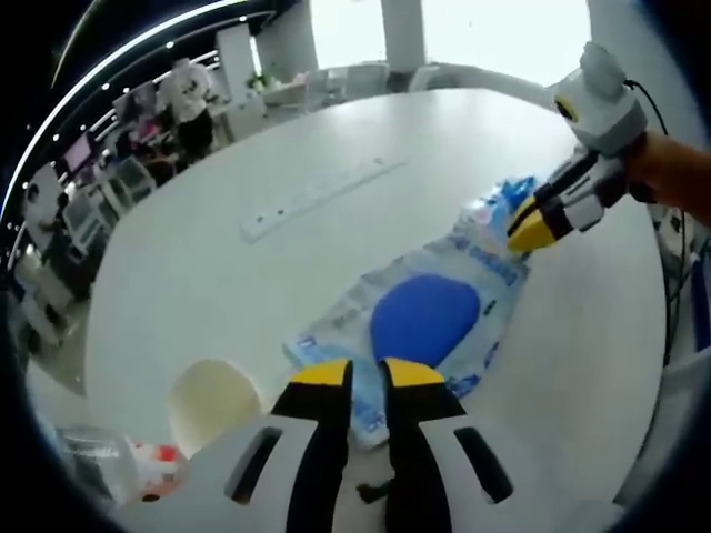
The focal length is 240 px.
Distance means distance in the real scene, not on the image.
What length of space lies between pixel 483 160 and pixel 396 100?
63.9 cm

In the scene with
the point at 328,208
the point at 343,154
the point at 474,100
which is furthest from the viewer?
the point at 474,100

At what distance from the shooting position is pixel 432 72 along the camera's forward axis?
1.03 m

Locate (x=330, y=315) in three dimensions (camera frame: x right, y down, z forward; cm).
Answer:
(-2.9, 4.6, 19.2)

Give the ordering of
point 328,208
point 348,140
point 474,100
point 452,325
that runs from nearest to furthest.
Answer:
1. point 452,325
2. point 328,208
3. point 348,140
4. point 474,100

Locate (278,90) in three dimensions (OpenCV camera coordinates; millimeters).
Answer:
(-1093, -2152, 2250)

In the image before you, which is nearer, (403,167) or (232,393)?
(232,393)

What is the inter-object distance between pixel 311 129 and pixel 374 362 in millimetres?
658

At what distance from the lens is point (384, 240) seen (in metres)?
0.27

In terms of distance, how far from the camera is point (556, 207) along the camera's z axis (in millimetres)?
136

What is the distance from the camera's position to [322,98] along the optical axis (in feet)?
6.75

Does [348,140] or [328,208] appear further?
[348,140]

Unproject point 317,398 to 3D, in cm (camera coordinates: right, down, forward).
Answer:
(-1.8, 5.1, 7.6)

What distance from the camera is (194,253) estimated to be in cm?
29.3

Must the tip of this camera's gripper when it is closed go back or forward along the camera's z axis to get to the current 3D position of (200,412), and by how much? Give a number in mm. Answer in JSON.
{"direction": "back", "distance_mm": 33}

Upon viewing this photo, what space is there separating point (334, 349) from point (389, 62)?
321.9cm

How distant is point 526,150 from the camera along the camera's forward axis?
17.53 inches

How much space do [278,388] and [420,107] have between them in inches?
35.83

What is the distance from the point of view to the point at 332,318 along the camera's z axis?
19.1 cm

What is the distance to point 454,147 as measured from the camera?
44.4cm

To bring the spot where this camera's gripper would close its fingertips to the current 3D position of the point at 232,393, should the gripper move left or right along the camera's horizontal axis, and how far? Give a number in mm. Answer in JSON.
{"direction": "left", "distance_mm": 70}

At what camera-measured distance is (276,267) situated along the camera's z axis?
25.9cm

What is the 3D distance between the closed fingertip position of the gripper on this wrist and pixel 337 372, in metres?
0.03

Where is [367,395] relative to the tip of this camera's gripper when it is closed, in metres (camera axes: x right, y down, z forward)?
(0.004, 0.046, 0.026)

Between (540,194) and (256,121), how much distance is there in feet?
10.04

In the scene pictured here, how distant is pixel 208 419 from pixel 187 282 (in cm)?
23.3

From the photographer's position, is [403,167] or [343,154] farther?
[343,154]
